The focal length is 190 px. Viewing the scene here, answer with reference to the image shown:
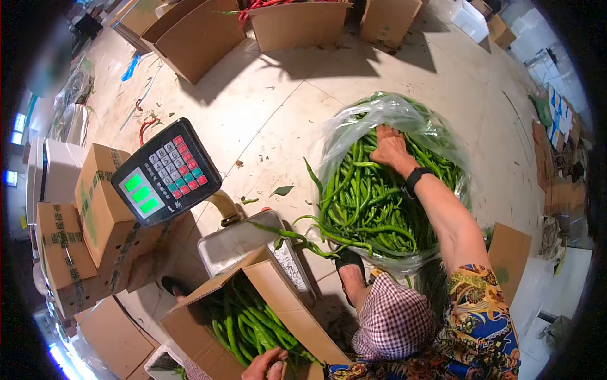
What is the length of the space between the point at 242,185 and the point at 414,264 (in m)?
0.636

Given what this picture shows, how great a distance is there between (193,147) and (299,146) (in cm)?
40.9

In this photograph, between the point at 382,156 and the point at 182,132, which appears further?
the point at 382,156

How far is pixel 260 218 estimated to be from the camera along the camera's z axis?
1.795 feet

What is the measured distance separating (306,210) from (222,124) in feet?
1.464

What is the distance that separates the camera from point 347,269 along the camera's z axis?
1.887 feet

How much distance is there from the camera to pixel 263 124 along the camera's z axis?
65.4 cm

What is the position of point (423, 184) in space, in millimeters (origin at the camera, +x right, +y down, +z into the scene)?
(219, -15, 310)

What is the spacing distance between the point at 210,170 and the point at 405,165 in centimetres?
38.2

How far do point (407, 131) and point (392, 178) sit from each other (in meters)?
0.146

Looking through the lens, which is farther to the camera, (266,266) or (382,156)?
(382,156)

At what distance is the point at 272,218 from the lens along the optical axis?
550mm

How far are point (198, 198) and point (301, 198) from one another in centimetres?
35.8

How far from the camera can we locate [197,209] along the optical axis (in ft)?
2.115

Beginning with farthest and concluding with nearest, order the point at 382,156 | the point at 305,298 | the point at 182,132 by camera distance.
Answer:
1. the point at 305,298
2. the point at 382,156
3. the point at 182,132

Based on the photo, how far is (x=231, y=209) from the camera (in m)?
0.589

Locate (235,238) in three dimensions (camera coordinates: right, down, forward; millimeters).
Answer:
(-206, 135, 541)

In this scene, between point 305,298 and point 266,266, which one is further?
point 305,298

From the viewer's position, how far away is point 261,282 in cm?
30.5

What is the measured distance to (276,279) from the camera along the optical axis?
0.283m

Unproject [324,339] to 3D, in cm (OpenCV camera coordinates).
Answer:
(3.7, 26.2, 27.5)

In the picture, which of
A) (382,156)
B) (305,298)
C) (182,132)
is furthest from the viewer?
(305,298)

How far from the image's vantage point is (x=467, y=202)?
42.0 cm
